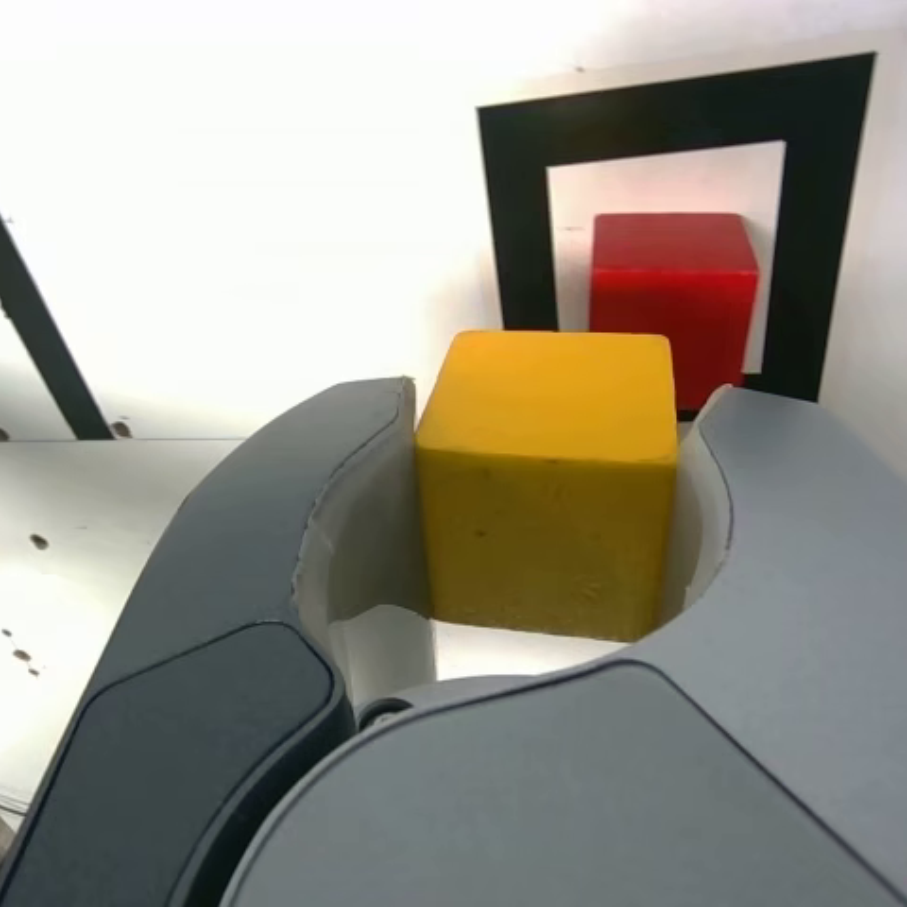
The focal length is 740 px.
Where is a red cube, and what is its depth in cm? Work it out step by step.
Location: (673, 274)
Edges: (590, 311), (751, 311)
Apparent size = 751 − 590 = 161 px
Actual size ≈ 3.8 cm
Distance from the camera = focal length × actual size ÷ apparent size = 740 × 3.8 ÷ 161 = 17.5 cm
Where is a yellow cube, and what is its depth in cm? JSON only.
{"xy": [584, 565], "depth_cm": 11.3}
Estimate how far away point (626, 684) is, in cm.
6.1
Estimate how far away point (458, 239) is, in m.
0.226
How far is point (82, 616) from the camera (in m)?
0.402
